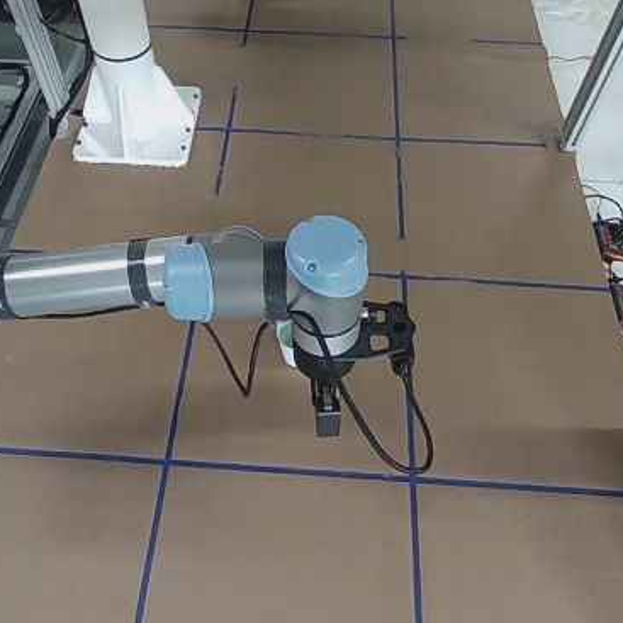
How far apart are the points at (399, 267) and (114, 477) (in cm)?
65.7
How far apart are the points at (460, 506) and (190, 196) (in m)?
0.814
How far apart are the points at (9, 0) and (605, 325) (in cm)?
129.5
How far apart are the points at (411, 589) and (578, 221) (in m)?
0.828
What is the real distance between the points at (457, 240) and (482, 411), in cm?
38.2
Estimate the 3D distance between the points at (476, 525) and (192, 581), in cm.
43.7
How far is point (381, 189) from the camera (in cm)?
137.3
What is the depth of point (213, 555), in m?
0.938
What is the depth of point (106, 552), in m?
0.941
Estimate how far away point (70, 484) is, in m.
1.001
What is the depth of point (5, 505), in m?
0.982
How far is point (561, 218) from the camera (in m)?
1.320
